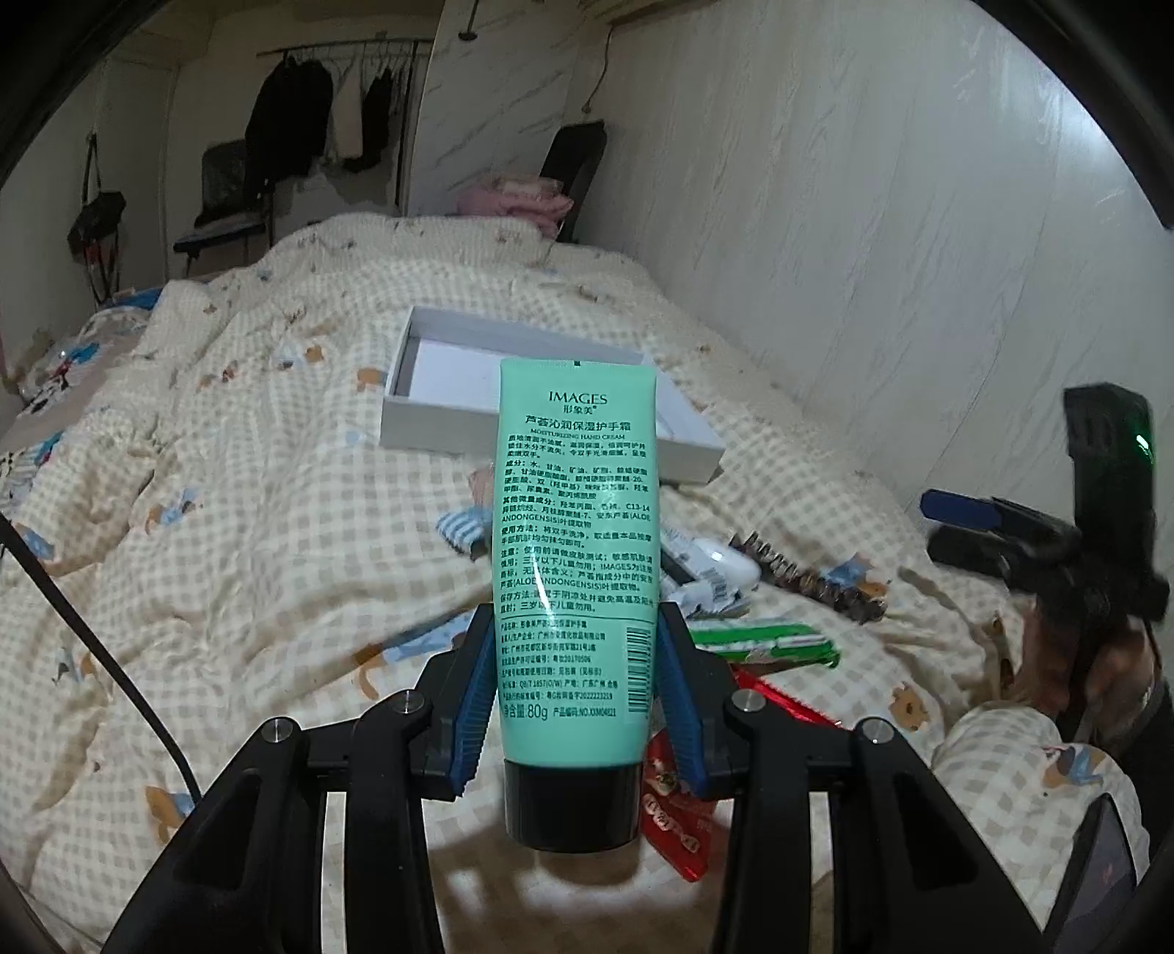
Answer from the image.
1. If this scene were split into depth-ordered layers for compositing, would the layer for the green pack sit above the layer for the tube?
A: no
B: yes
A
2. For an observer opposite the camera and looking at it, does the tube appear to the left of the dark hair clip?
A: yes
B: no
B
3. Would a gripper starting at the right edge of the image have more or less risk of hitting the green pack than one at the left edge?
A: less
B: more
B
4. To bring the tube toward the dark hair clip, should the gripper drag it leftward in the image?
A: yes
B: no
B
